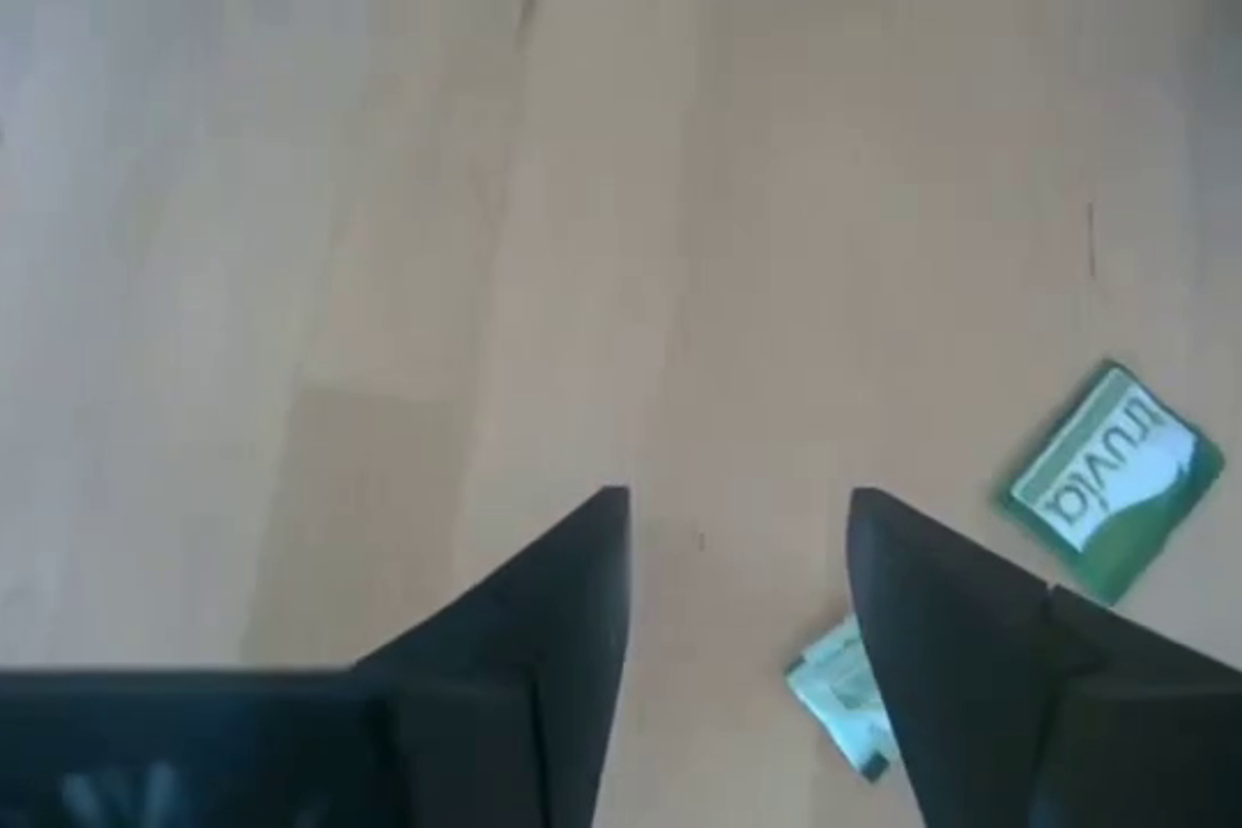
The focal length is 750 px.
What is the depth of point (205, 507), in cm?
18.5
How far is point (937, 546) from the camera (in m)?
0.083
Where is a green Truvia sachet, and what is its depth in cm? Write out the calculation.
Position in the image: (1116, 474)
Opposite edges: (1050, 432), (1170, 532)
Size in the image = √((1170 - 1050)² + (532 - 432)²) = 156 px
Physical size ≈ 3.9 cm
Distance from the camera = focal length · physical size / size in the image = 750 · 3.9 / 156 = 18.8 cm
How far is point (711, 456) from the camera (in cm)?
19.1
